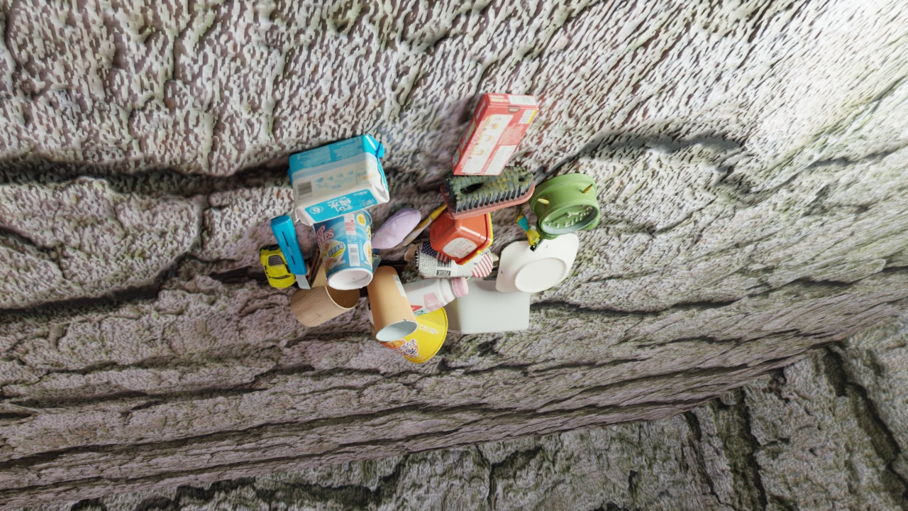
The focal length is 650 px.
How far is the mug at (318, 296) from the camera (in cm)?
119.5
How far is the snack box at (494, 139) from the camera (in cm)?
91.0
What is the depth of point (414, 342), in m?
1.30
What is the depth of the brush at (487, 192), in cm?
100.5
